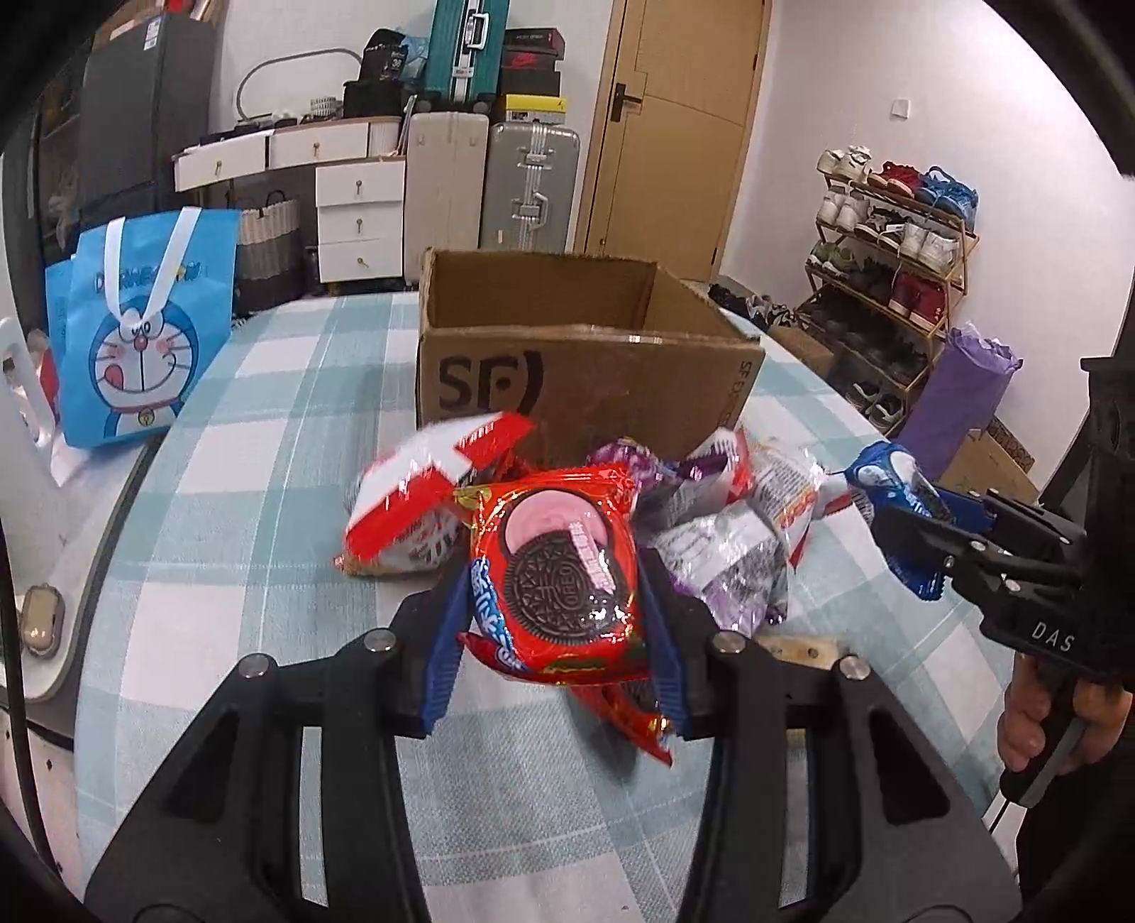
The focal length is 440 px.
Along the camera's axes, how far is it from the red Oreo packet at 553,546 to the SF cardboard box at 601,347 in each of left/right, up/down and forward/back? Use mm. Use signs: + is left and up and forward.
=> -24, +74, +106
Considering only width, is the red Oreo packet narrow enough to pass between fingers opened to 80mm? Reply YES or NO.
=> YES
